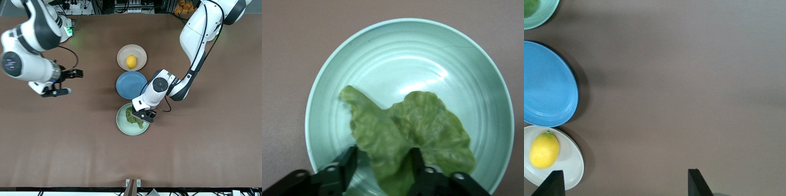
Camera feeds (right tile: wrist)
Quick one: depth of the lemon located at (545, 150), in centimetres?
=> 46.7 cm.
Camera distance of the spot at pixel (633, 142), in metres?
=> 0.483 m.
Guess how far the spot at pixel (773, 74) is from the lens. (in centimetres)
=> 37.8 cm.
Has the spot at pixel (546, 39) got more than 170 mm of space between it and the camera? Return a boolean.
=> True
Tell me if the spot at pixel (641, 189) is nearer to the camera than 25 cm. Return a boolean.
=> False
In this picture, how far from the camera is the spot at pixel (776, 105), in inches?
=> 15.8 in.
